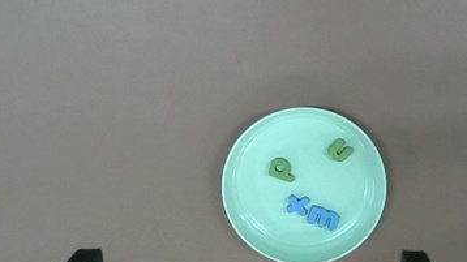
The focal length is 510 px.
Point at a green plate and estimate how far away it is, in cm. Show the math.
Location: (303, 180)
Edges: (222, 186), (385, 186)
Apparent size = 385 - 222 = 163 px
Real size: about 19.9 cm
Distance = focal length * real size / apparent size = 510 * 19.9 / 163 = 62.3 cm
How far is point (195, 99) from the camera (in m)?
0.63
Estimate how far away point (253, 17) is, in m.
0.61
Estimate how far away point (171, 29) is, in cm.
61.7
